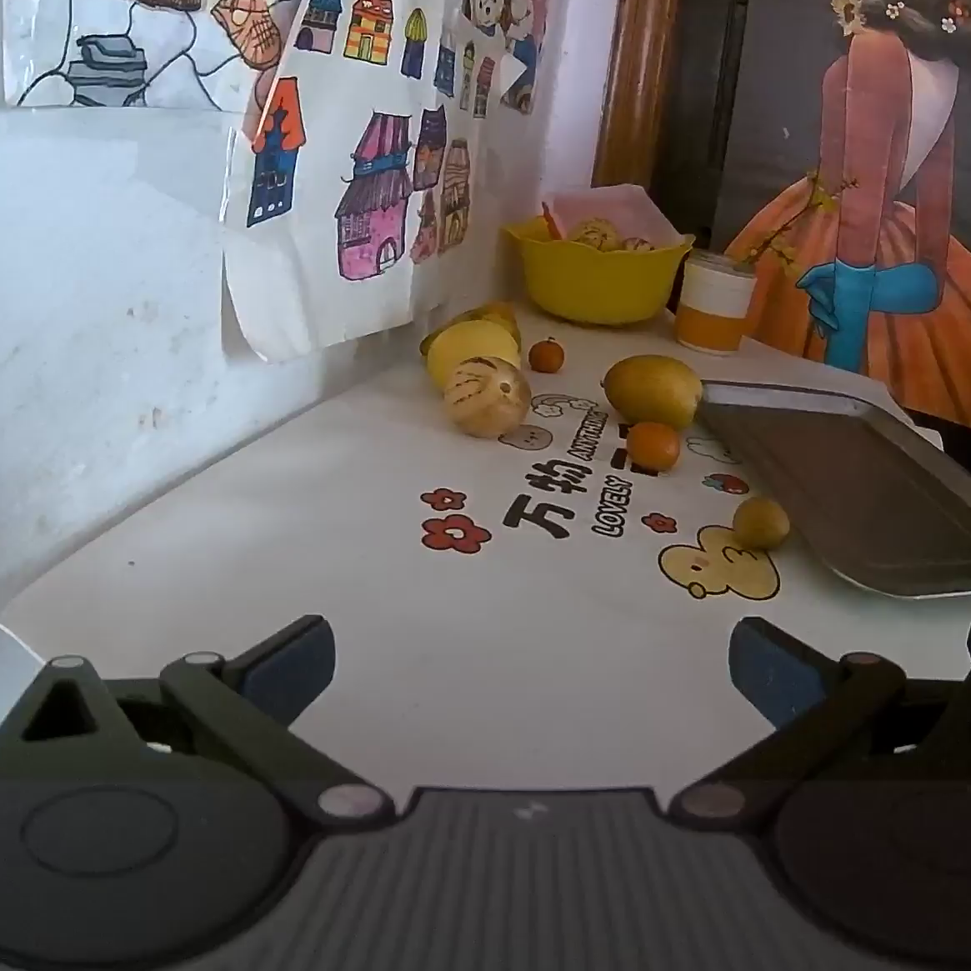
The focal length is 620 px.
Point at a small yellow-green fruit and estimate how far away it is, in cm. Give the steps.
Location: (760, 523)
Edge pixels: (761, 496), (761, 551)
Span in pixels = 551 − 496 = 55 px
Physical span ≈ 2.8 cm
Depth = focal length × physical span ÷ span in pixels = 620 × 2.8 ÷ 55 = 31.6 cm
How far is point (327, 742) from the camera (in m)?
0.164
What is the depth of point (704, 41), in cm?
79.1
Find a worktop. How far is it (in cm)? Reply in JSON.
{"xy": [376, 643], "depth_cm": 20.5}
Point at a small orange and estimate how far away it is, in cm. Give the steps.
Location: (653, 445)
Edge pixels: (626, 448), (680, 448)
Span in pixels = 680 − 626 = 54 px
Physical span ≈ 3.3 cm
Depth = focal length × physical span ÷ span in pixels = 620 × 3.3 ÷ 54 = 37.9 cm
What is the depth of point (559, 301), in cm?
64.9
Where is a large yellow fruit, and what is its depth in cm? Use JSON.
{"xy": [652, 391], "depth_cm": 39.4}
